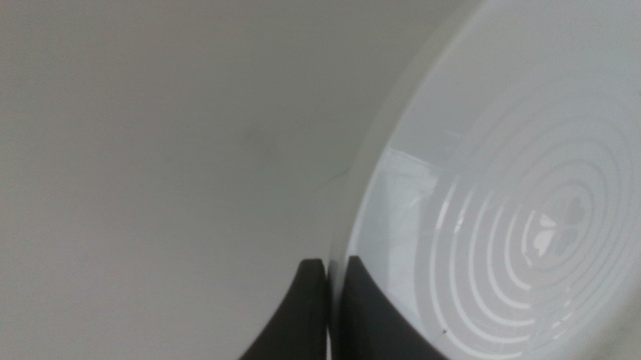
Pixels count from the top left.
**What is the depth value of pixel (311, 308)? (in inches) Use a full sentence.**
Relative to the camera, pixel (311, 308) sits at a depth of 3.5 in.

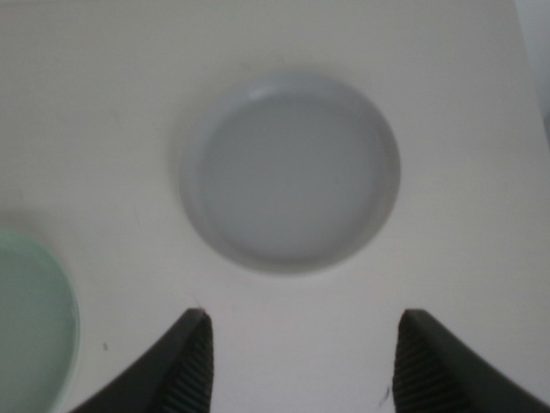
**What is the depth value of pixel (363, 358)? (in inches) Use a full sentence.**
Relative to the camera, pixel (363, 358) sits at a depth of 15.2 in.

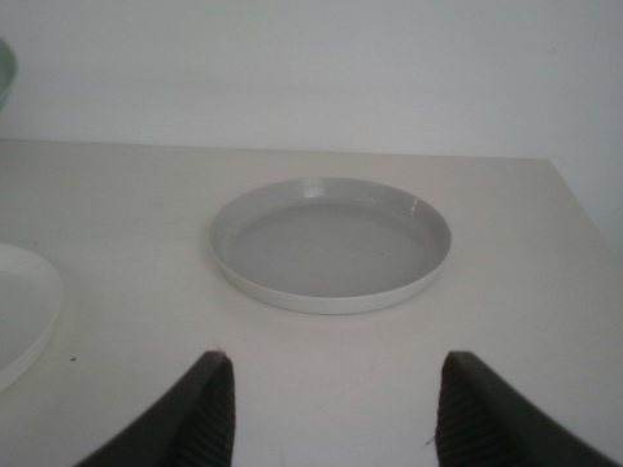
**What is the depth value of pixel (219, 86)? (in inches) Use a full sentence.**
Relative to the camera, pixel (219, 86) sits at a depth of 24.5 in.

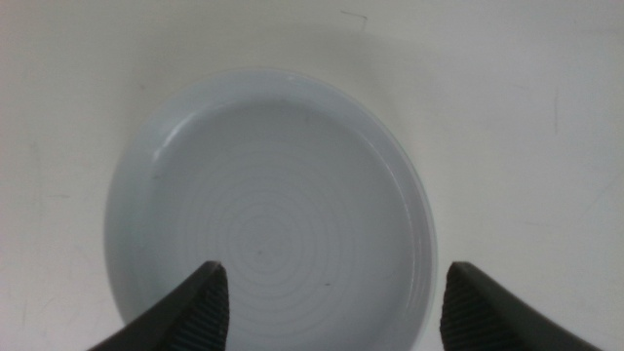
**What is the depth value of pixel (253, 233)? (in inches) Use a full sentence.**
Relative to the camera, pixel (253, 233) sits at a depth of 9.5 in.

